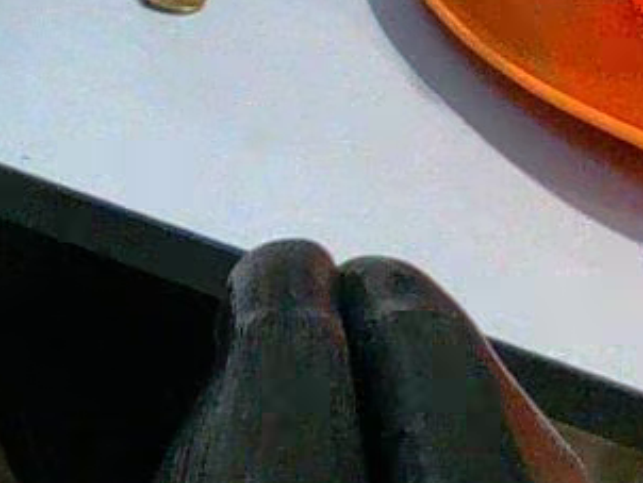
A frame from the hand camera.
**Question:** the point at x=22, y=41 further than 10 cm from cam
**Answer:** yes

**Question:** How far off is the point at x=222, y=141 from whoever took this picture? [centimetres] Use a full sentence.
**Answer:** As far as I can tell, the point at x=222, y=141 is 21.0 cm from the camera.

**Question:** how far away is the point at x=622, y=162 from the camera in this shot
[centimetres] Use a full sentence.
**Answer:** Relative to the camera, the point at x=622, y=162 sits at a depth of 23.2 cm.

**Question:** Find the depth of the point at x=84, y=71. [centimetres] Use a full sentence.
**Answer:** The point at x=84, y=71 has a depth from the camera of 22.1 cm.

